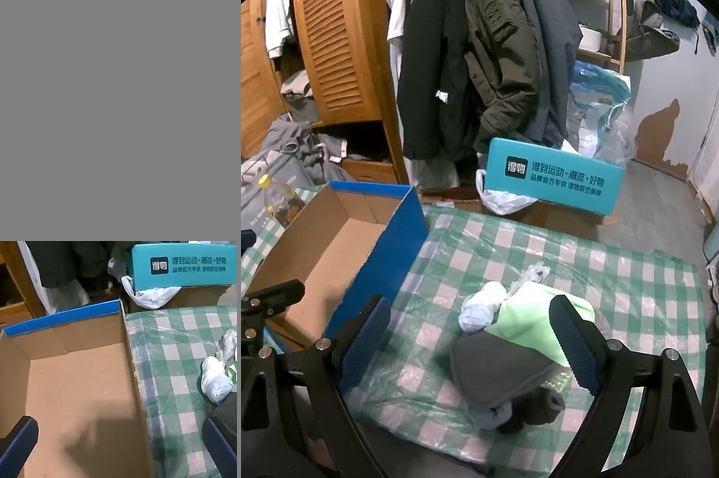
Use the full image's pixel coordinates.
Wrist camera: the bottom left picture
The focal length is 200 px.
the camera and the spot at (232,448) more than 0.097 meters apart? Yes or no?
no
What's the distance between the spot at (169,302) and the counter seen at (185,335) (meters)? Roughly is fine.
~0.25 meters
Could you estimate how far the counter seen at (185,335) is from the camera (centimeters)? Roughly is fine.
~40 centimeters
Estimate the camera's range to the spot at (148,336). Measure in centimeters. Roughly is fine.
~39 centimeters
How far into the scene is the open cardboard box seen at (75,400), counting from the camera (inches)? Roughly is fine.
~14 inches
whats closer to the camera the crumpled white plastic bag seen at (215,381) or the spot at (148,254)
the crumpled white plastic bag seen at (215,381)
